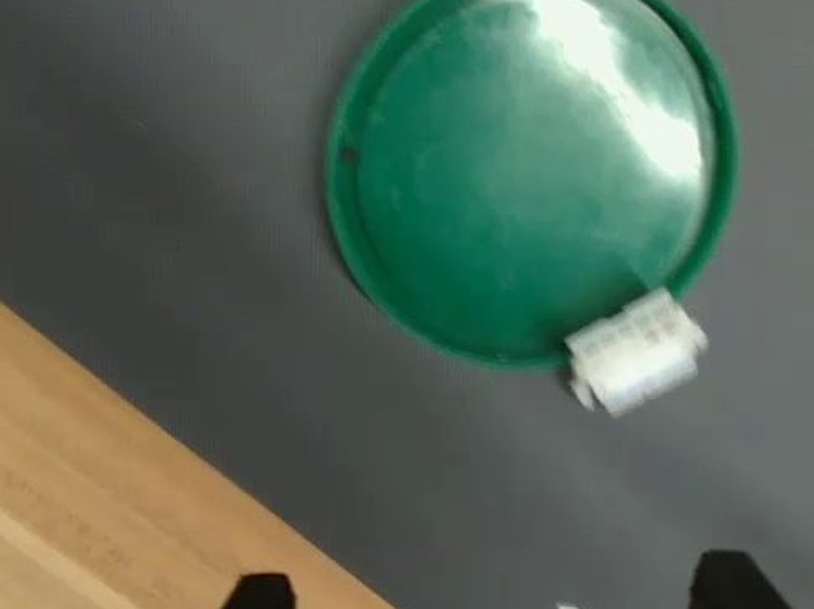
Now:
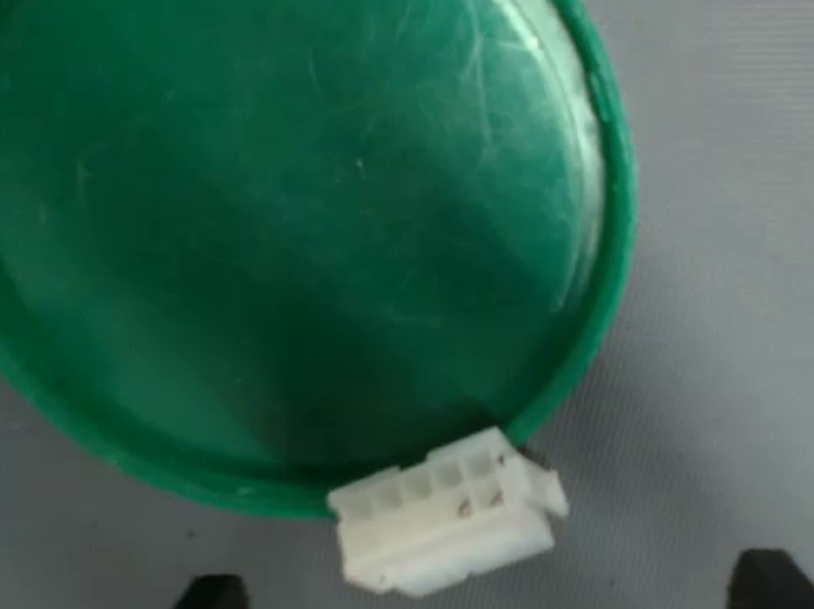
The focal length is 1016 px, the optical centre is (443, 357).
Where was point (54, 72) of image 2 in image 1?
[406, 109]
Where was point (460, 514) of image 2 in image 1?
[652, 342]
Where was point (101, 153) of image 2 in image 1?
[430, 153]
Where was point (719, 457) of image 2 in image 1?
[789, 311]
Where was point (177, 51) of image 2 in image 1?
[475, 90]
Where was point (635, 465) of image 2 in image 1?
[739, 322]
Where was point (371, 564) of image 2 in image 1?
[603, 379]
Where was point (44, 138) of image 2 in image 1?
[398, 148]
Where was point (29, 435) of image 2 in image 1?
[366, 339]
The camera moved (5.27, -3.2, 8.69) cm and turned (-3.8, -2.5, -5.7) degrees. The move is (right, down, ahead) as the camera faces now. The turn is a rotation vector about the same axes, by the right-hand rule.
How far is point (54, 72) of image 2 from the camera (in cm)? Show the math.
Same point in image 1: (406, 109)
Lens distortion: small
With the camera's turn undone = (406, 109) rotated by (3.8, 2.5, 5.7) degrees = (479, 36)
Shift in x = 479 - 54 = 425 px
Pixels from centre = 479 - 443 = 36 px
Depth = (focal length * move right - pixels from centre * move ahead) / shift = (1016 * 5.27 - 36 * 8.69) / 425 = (5354.32 - 312.84) / 425 = 5041.48 / 425 = 11.9 cm
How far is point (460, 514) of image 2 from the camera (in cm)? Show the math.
Same point in image 1: (652, 342)
Lens distortion: small
With the camera's turn undone = (652, 342) rotated by (3.8, 2.5, 5.7) degrees = (703, 297)
Shift in x = 703 - 460 = 243 px
Pixels from centre = 703 - 443 = 260 px
Depth = (focal length * move right - pixels from centre * move ahead) / shift = (1016 * 5.27 - 260 * 8.69) / 243 = (5354.32 - 2259.4) / 243 = 3094.92 / 243 = 12.7 cm
